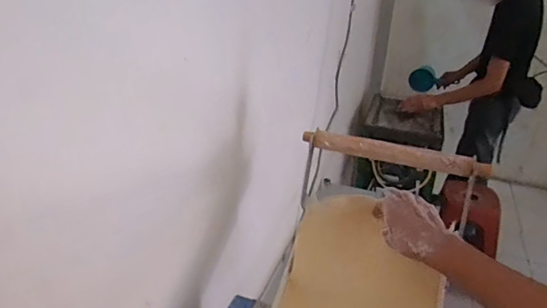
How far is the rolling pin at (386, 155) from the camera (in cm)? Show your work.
Endpoints: (303, 137), (493, 171)
True span: about 28.7 cm
Apparent span = sqrt((493 - 303)^2 + (171 - 137)^2) = 193 px
Focal length: about 430 px
Distance from the camera = focal length * true span / apparent span = 430 * 28.7 / 193 = 63.9 cm
